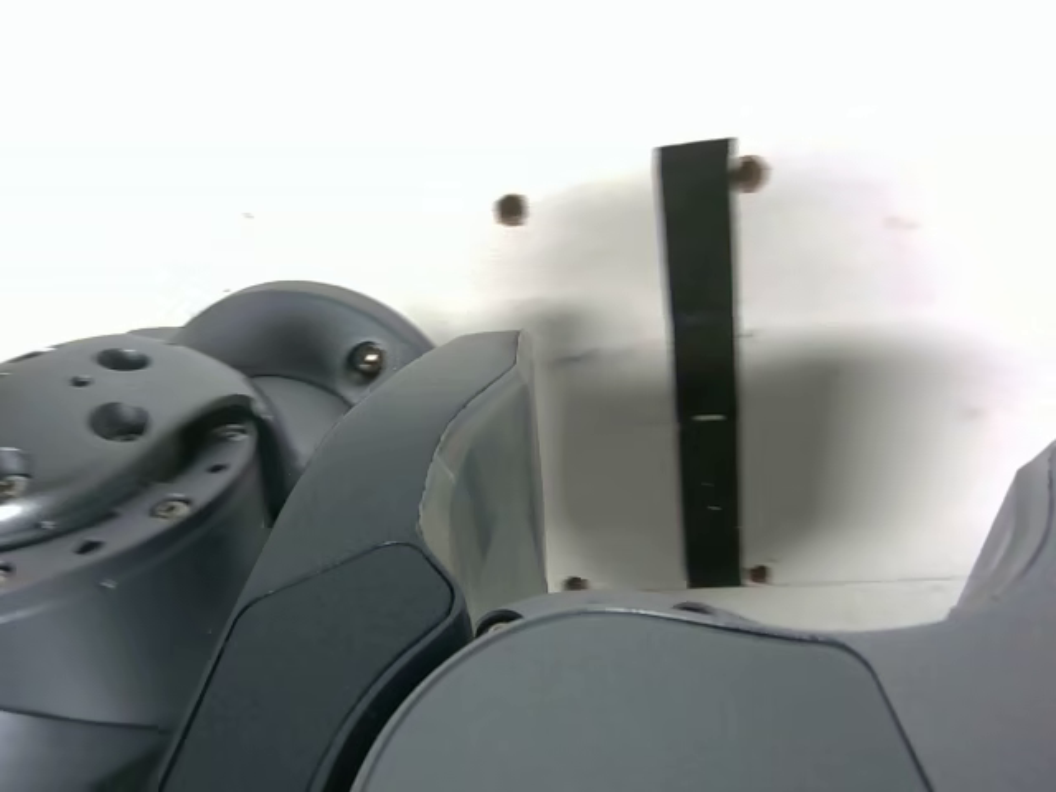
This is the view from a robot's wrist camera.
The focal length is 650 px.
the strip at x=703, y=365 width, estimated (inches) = 0.7
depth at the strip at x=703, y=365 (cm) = 19.4
